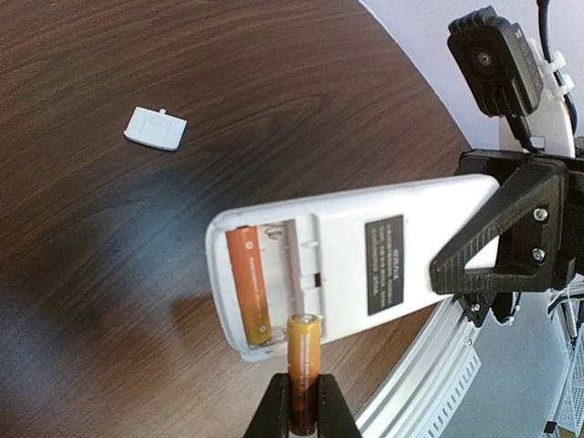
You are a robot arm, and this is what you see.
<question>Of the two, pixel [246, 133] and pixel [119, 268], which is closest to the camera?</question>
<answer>Pixel [119, 268]</answer>
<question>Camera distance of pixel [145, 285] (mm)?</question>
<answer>208 mm</answer>
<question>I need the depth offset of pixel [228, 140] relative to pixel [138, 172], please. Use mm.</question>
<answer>43 mm</answer>
